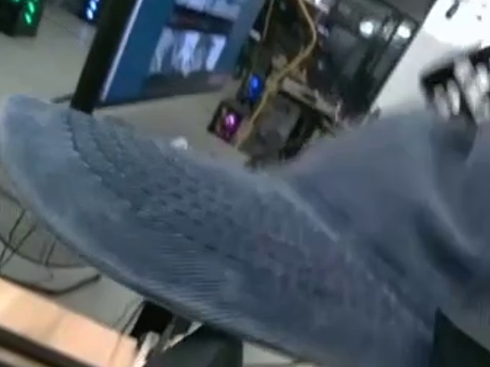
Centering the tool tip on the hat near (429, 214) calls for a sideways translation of 3 centimeters to the right.
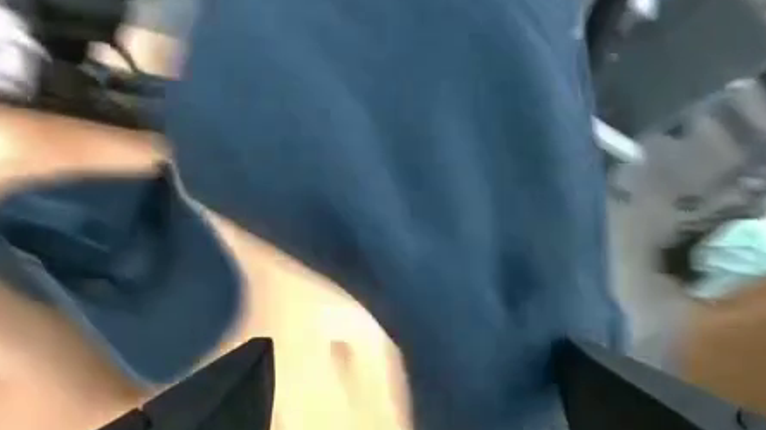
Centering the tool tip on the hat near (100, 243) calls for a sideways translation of 23 centimeters to the left.
